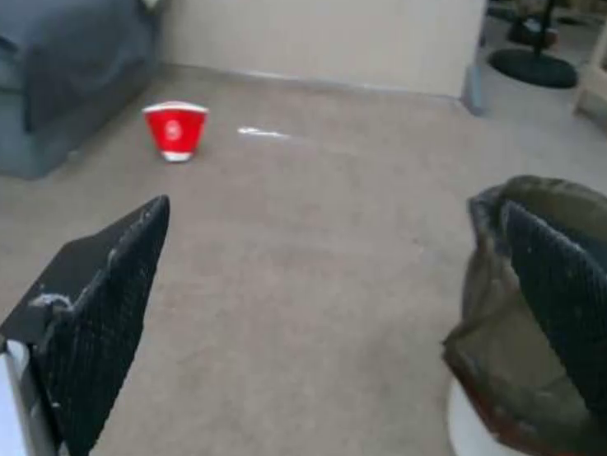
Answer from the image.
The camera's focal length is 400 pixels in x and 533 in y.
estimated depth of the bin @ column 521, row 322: 0.4 m.
